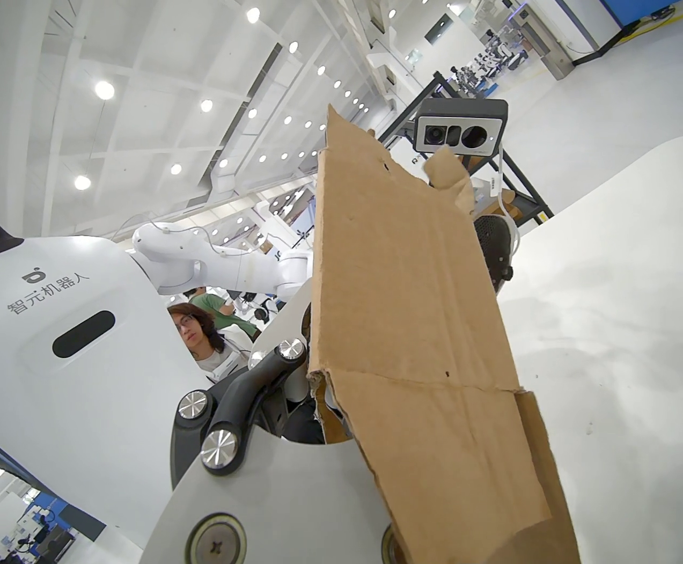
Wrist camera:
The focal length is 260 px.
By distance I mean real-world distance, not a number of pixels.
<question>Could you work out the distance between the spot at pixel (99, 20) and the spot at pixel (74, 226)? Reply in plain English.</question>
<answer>The segment joining the spot at pixel (99, 20) and the spot at pixel (74, 226) has a length of 8.1 ft.</answer>
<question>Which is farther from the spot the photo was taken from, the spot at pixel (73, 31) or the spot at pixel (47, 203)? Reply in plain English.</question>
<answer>In this photo, of the spot at pixel (73, 31) and the spot at pixel (47, 203), the more distant one is the spot at pixel (47, 203).</answer>
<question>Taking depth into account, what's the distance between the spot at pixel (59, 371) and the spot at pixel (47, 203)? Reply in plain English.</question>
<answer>Between the spot at pixel (59, 371) and the spot at pixel (47, 203), the distance is 13.2 ft.</answer>
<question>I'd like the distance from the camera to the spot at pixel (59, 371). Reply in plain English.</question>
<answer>The spot at pixel (59, 371) sits 0.8 ft from the camera.</answer>
